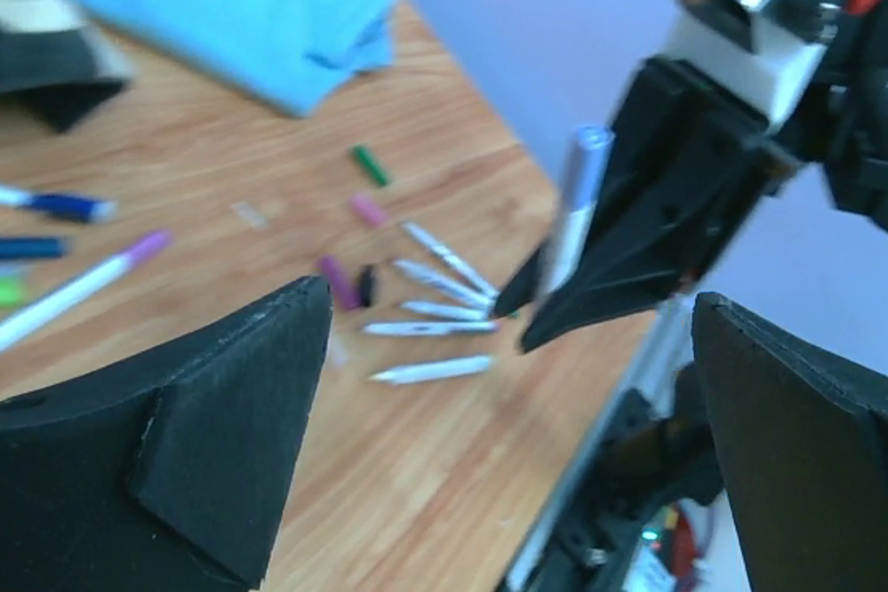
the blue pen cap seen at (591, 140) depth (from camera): 0.204 meters.
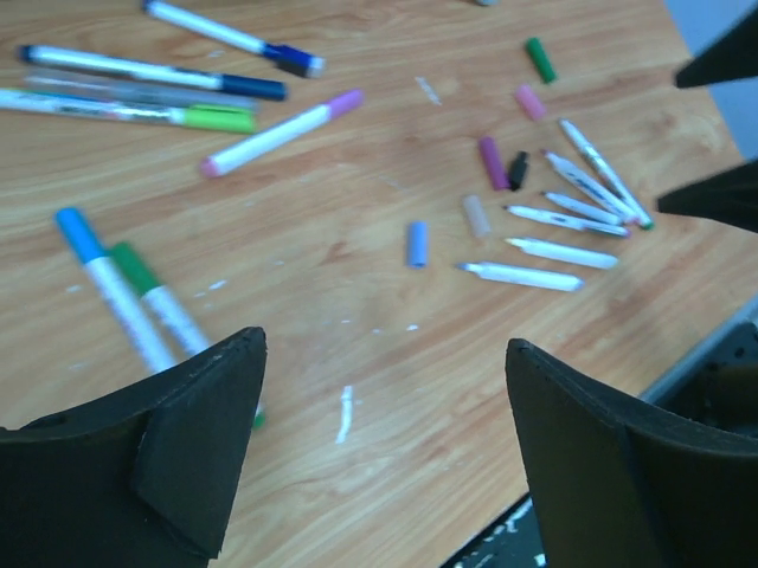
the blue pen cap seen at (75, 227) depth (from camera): 0.235 meters.
